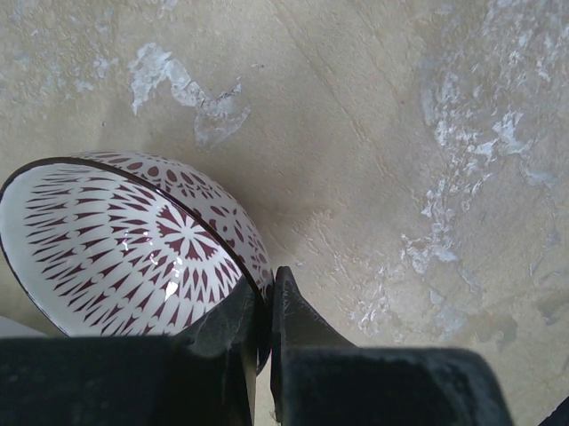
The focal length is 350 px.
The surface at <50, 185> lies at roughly 0.128 m from the camera.
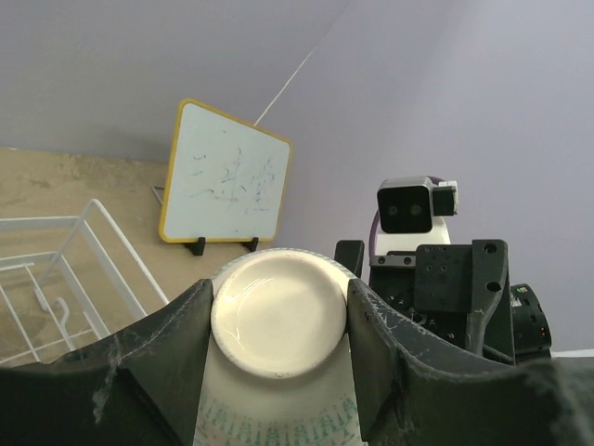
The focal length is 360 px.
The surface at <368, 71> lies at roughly 0.724 m from the camera.
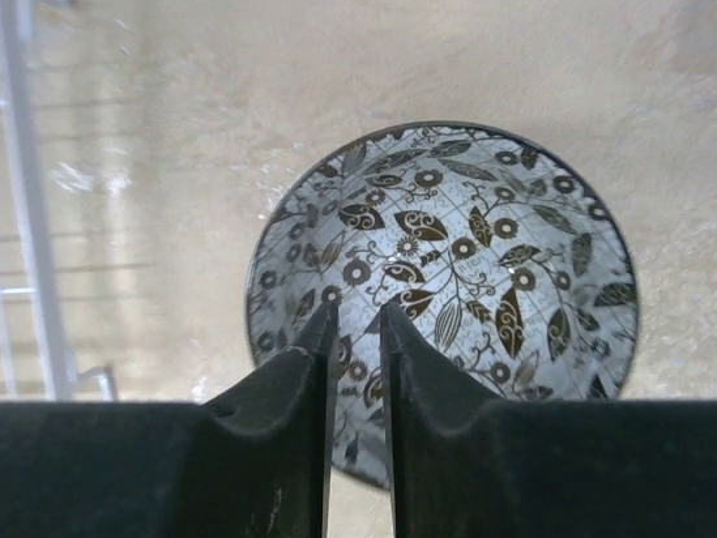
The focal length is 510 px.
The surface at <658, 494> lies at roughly 0.031 m from the camera.
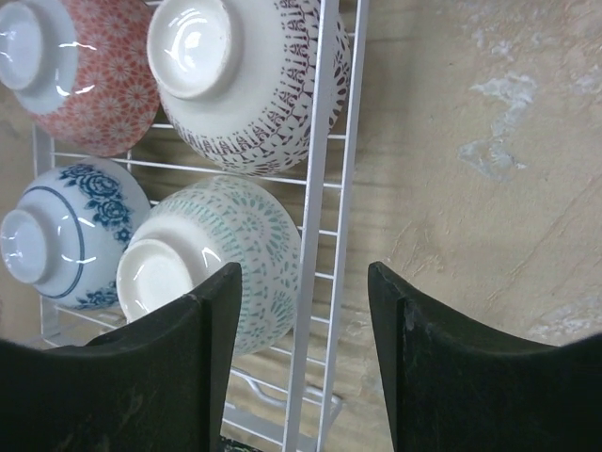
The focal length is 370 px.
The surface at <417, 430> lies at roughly 0.086 m from the camera.
